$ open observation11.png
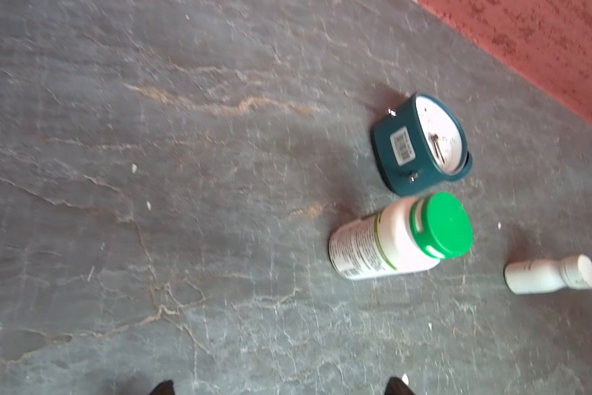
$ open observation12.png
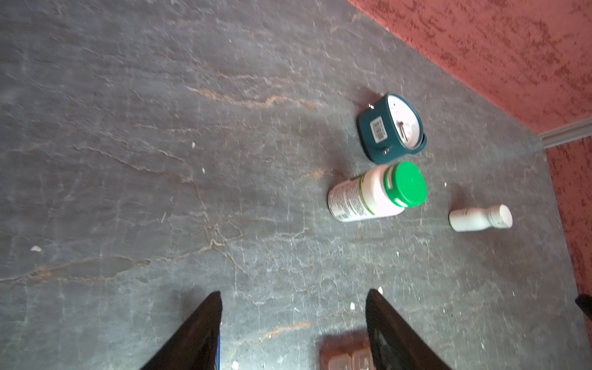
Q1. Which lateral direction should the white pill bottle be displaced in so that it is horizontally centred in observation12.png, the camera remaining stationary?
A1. Left.

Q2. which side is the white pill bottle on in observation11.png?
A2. Right.

